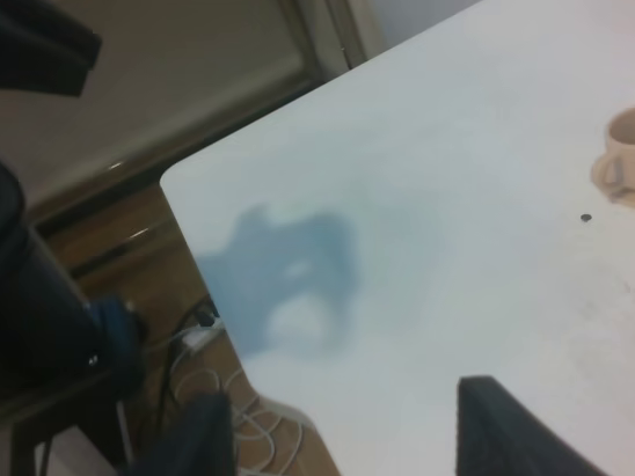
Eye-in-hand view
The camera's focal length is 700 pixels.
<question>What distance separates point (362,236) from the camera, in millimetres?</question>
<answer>Approximately 571 mm.</answer>
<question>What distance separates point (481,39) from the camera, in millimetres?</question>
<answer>Approximately 783 mm.</answer>
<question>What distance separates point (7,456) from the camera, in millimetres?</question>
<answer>Approximately 446 mm.</answer>
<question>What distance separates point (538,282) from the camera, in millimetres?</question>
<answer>Approximately 463 mm.</answer>
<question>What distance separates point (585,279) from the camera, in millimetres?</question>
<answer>Approximately 450 mm.</answer>
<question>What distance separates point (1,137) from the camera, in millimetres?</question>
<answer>Approximately 2015 mm.</answer>
